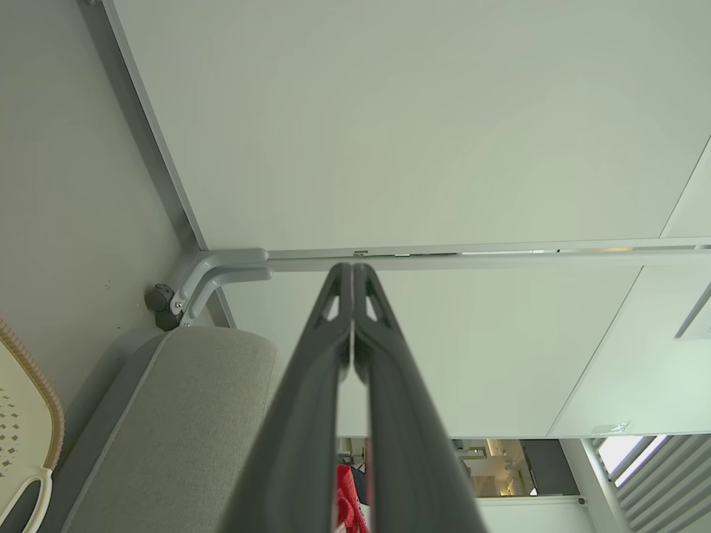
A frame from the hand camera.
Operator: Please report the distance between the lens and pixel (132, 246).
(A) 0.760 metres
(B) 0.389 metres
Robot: A
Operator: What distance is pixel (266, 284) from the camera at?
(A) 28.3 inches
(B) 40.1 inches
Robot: B
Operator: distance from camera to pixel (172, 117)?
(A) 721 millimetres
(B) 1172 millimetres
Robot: A
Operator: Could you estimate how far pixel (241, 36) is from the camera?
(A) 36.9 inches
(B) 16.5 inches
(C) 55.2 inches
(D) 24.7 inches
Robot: D
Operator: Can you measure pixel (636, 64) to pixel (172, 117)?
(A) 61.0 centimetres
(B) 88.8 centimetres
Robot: B
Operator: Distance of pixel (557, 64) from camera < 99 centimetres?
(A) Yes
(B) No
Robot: A
